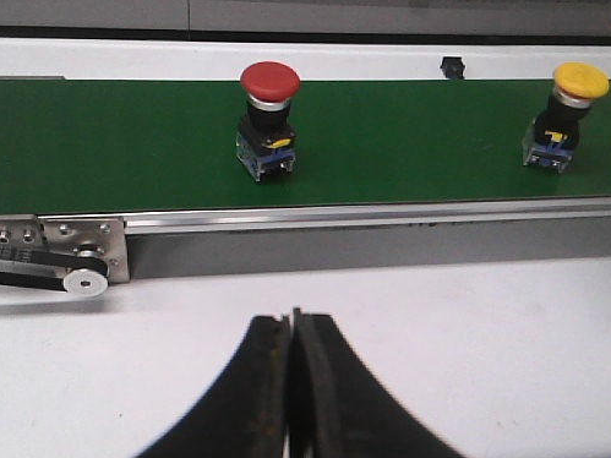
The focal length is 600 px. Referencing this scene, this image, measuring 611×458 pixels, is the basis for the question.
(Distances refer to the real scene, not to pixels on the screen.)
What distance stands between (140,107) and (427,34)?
39.0cm

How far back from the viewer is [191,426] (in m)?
0.077

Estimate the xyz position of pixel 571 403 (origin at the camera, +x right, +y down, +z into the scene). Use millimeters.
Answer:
(176, 115, 408)

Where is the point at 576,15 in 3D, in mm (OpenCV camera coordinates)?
(318, -252, 716)

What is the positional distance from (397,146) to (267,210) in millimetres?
123

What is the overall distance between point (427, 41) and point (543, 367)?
0.433 meters

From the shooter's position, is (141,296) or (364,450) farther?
(141,296)

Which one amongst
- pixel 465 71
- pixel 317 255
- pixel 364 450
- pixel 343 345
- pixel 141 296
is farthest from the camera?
pixel 465 71

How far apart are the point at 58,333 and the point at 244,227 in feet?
0.468

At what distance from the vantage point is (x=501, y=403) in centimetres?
40.3

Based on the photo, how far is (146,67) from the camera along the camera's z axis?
0.616 metres

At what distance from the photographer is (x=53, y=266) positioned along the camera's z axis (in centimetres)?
37.7

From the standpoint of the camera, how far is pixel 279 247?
0.472m

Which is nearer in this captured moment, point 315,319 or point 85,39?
point 315,319

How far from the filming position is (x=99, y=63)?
61.3 cm

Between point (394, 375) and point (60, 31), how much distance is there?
19.86 inches

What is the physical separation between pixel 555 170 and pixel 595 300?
4.11 inches

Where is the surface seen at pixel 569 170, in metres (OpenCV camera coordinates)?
(0.200, -0.044, 0.462)

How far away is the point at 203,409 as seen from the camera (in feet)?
0.267

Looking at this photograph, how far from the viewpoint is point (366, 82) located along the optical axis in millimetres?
518

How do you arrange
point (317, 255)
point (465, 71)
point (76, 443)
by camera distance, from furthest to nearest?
point (465, 71)
point (317, 255)
point (76, 443)

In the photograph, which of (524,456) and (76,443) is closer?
(76,443)

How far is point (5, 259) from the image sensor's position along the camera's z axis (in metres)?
0.369
